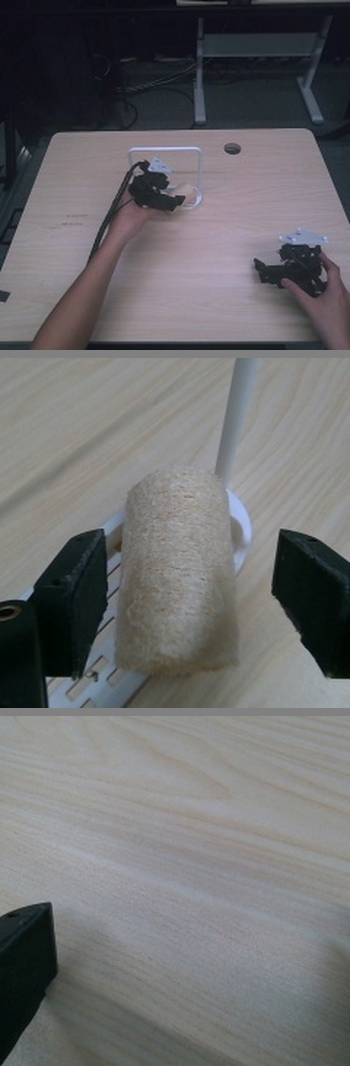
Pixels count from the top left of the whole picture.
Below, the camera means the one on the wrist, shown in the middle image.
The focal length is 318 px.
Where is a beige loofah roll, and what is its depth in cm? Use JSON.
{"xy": [178, 570], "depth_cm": 11.1}
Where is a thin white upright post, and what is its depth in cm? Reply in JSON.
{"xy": [235, 424], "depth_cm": 12.4}
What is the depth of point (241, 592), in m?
0.160
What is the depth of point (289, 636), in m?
0.150
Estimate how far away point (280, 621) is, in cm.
15.3
